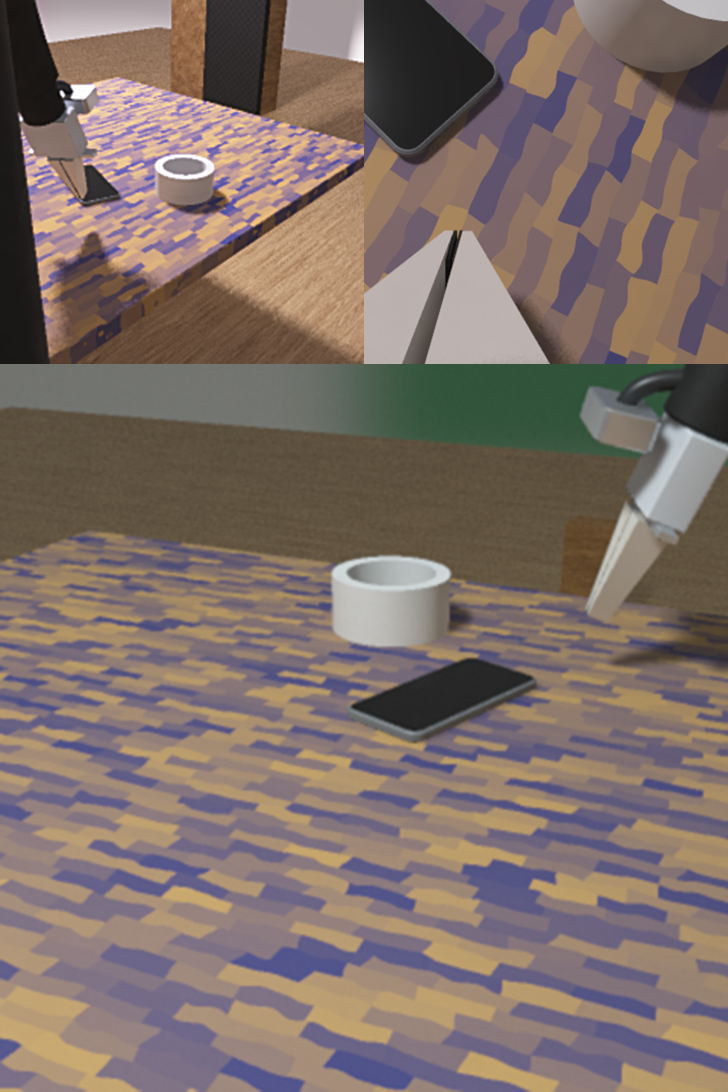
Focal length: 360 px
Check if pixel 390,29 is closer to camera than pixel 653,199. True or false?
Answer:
true
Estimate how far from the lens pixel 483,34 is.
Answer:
0.195 metres
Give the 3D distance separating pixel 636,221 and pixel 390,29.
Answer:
0.159 metres
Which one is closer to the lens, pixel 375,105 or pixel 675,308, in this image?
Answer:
pixel 375,105
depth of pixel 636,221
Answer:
0.196 metres
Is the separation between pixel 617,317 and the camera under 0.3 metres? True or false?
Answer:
true
